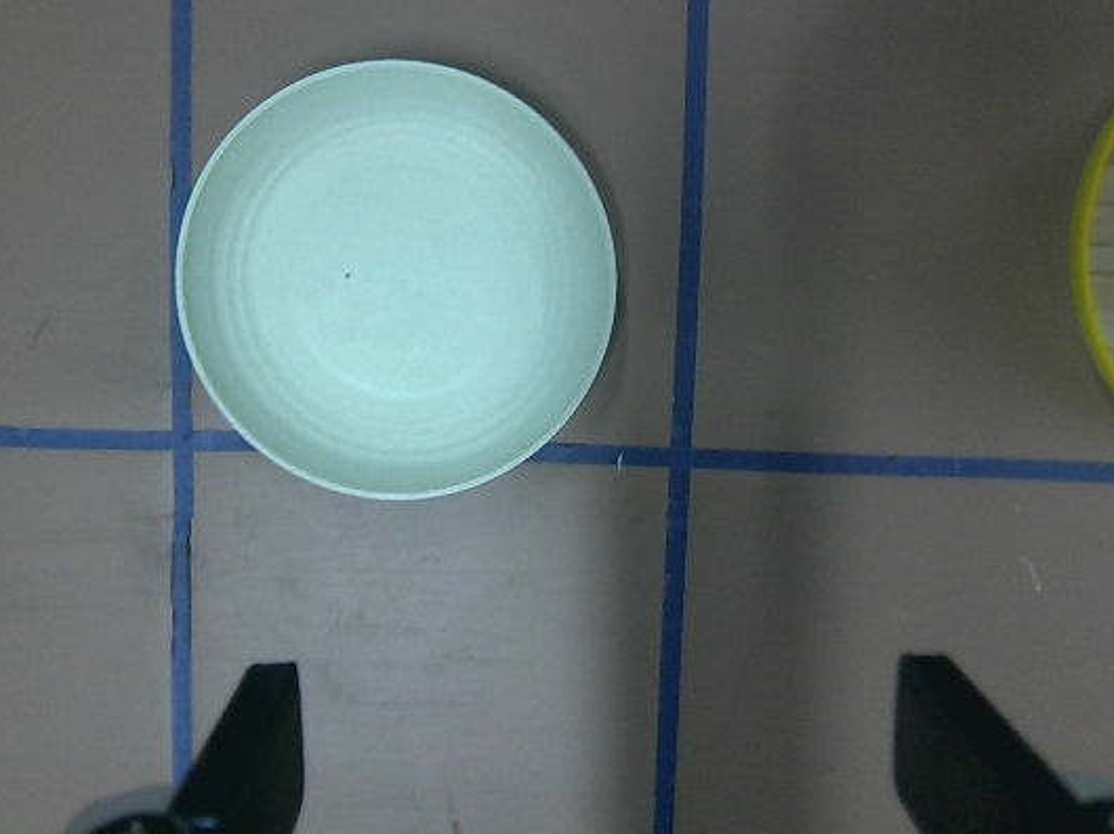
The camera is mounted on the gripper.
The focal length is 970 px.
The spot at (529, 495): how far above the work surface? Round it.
The spot at (529, 495) is 0 cm above the work surface.
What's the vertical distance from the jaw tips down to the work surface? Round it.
To bring its tips level with the work surface, the hand must descend 31 cm.
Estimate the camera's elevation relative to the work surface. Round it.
The camera is 46 cm above the work surface.
